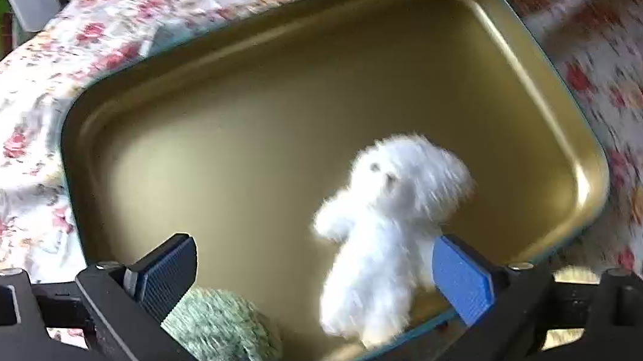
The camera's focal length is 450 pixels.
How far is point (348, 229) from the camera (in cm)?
23.7
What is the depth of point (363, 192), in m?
0.228
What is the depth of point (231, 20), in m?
0.271
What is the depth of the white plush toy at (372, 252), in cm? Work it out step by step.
Real span ≈ 11.7 cm
Edge pixels: (338, 336), (421, 135)
Span in pixels = √((421 − 338)² + (336 − 135)²) = 217 px
Depth = focal length × real span ÷ span in pixels = 450 × 11.7 ÷ 217 = 24.3 cm
